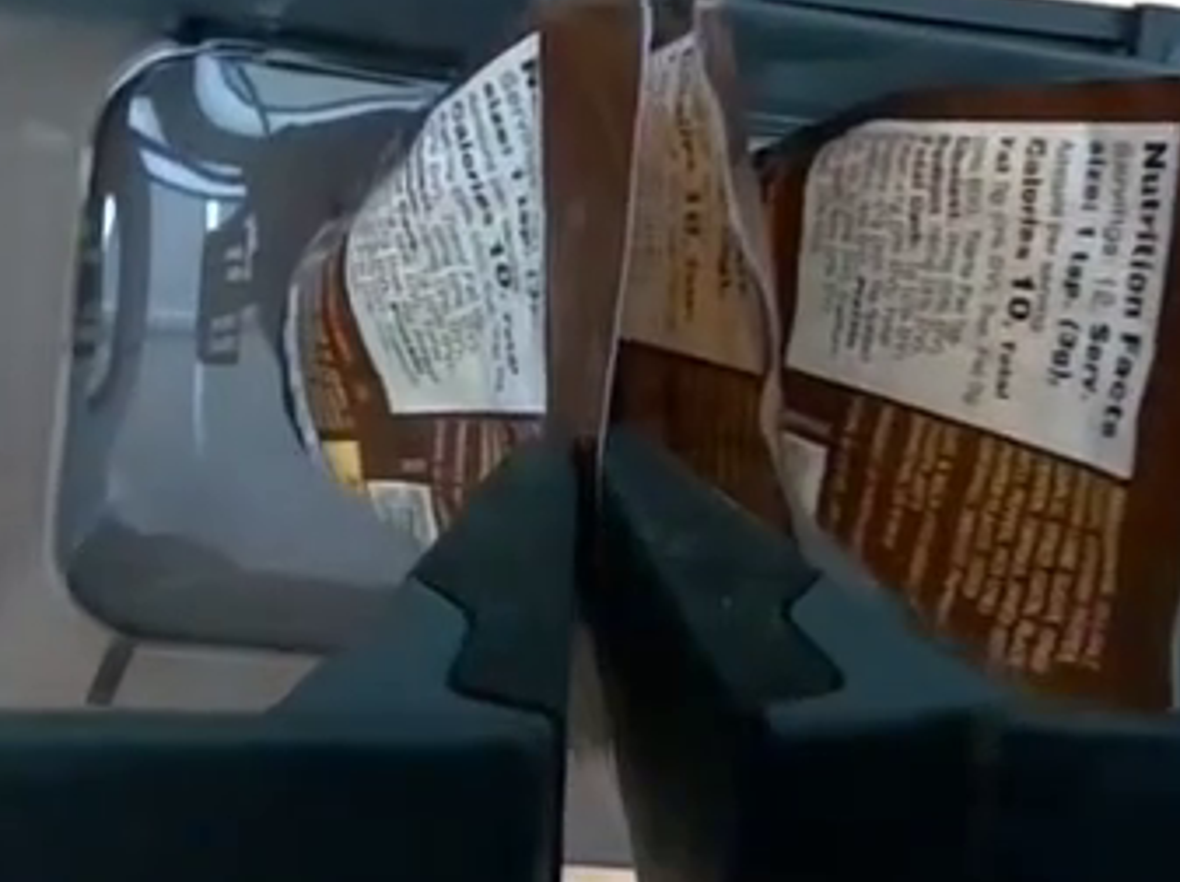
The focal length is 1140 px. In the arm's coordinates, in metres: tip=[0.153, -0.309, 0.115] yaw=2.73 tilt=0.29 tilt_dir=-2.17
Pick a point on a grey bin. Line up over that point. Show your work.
Grey bin: pixel (155, 64)
Spot straight below the gripper: (483, 327)
Error right in the picture ≈ -0.064 m
Error up in the picture ≈ 0.051 m
Picture right, in the arm's axes = (cos(yaw), sin(yaw)) = (cos(2.73), sin(2.73)) = (-0.916, 0.400)
Picture up, in the arm's axes = (-sin(yaw), cos(yaw)) = (-0.400, -0.916)
Move = error right × picture right + error up × picture up = -0.064 × (-0.916, 0.400) + 0.051 × (-0.400, -0.916) = (0.038, -0.072) m
Target = tip + move = (0.153, -0.309) + (0.038, -0.072) = (0.191, -0.381) m
Length of the move = √(0.038² + (-0.072)²) = 0.081 m
Lined up before the move (within 0.02 m)? 0.081 ≥ 0.02, so no
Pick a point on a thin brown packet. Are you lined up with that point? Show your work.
Thin brown packet: pixel (1034, 232)
Spot straight below the gripper: (483, 327)
Error right in the picture ≈ 0.063 m
Error up in the picture ≈ 0.022 m
Picture right, in the arm's axes = (cos(yaw), sin(yaw)) = (cos(2.73), sin(2.73)) = (-0.916, 0.400)
Picture up, in the arm's axes = (-sin(yaw), cos(yaw)) = (-0.400, -0.916)
Move = error right × picture right + error up × picture up = 0.063 × (-0.916, 0.400) + 0.022 × (-0.400, -0.916) = (-0.067, 0.005) m
Target = tip + move = (0.153, -0.309) + (-0.067, 0.005) = (0.086, -0.304) m
Length of the move = √((-0.067)² + 0.005²) = 0.067 m
Lined up (within 0.02 m)? 0.067 ≥ 0.02, so no
